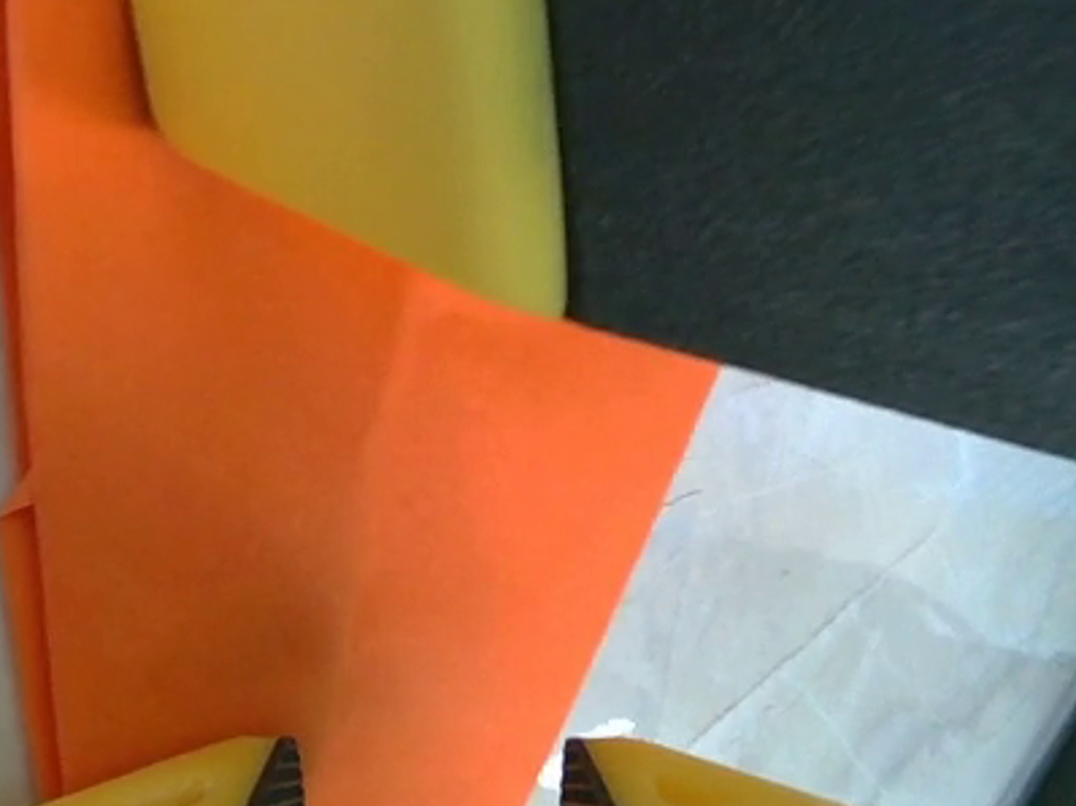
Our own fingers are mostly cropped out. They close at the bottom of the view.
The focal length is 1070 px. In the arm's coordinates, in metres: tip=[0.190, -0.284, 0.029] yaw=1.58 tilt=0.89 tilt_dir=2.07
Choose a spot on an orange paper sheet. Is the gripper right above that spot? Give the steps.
Orange paper sheet: at (336, 507)
Going straight down, the gripper lands at: (324, 749)
Error right in the picture ≈ 0.001 m
Error up in the picture ≈ 0.024 m
Picture right, in the arm's axes = (cos(yaw), sin(yaw)) = (cos(1.58), sin(1.58)) = (-0.009, 1.000)
Picture up, in the arm's axes = (-sin(yaw), cos(yaw)) = (-1.000, -0.009)
Move = error right × picture right + error up × picture up = 0.001 × (-0.009, 1.000) + 0.024 × (-1.000, -0.009) = (-0.024, 0.001) m
Goal = tip + move = (0.190, -0.284) + (-0.024, 0.001) = (0.166, -0.283) m
Length of the move = √((-0.024)² + 0.001²) = 0.024 m
Lined up (within 0.02 m)? 0.024 ≥ 0.02, so no
